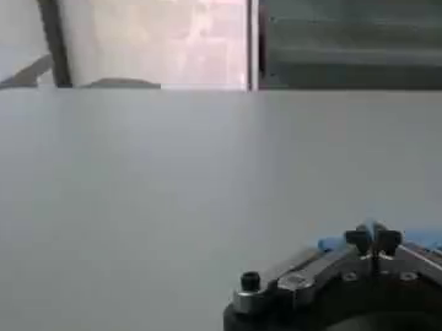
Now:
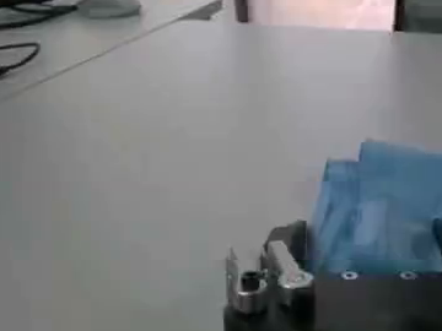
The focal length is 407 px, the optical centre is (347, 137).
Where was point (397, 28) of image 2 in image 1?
[261, 78]
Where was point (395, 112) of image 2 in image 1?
[326, 192]
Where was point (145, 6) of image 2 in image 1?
out of view
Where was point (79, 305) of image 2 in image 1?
out of view
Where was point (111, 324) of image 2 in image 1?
out of view
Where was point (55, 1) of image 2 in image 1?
out of view
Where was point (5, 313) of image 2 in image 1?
out of view
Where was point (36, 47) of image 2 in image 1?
out of view
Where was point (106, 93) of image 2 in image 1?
out of view
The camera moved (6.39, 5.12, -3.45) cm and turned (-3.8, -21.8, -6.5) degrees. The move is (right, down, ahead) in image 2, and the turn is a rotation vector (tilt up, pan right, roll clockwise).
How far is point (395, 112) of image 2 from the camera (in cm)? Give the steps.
Match in image 1: (326, 192)
Lens distortion: small
With the camera's turn undone = (326, 192) rotated by (3.8, 21.8, 6.5) degrees = (480, 173)
Parallax in x = 480 − 395 = 85 px
Pixels from centre = 480 − 347 = 133 px
Depth = (focal length × move right − pixels from centre × move ahead) ÷ parallax = (407 × 6.39 − 133 × (-3.45)) ÷ 85 = (2600.73 − (-458.85)) ÷ 85 = 3059.58 ÷ 85 = 36.0 cm
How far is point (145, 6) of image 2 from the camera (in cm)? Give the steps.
Match in image 1: out of view, so can't triangulate
Depth by eye ≈ 72.5 cm
